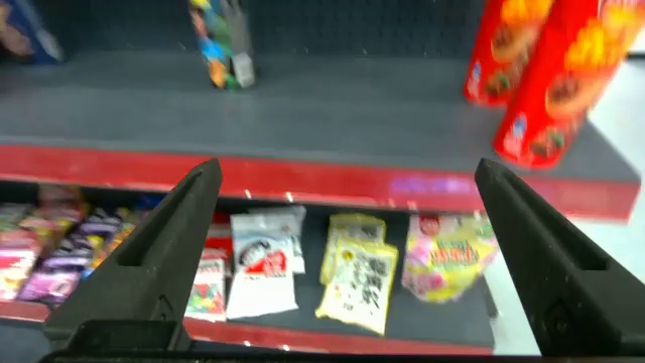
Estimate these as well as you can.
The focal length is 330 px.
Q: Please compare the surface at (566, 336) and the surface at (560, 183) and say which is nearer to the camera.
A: the surface at (566, 336)
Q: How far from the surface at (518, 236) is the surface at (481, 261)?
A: 57.5 centimeters
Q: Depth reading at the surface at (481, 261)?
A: 60.8 centimeters
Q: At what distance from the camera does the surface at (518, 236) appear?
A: 9.9 centimeters
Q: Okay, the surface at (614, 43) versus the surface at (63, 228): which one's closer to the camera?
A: the surface at (614, 43)
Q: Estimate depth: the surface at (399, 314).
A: 65.1 centimeters
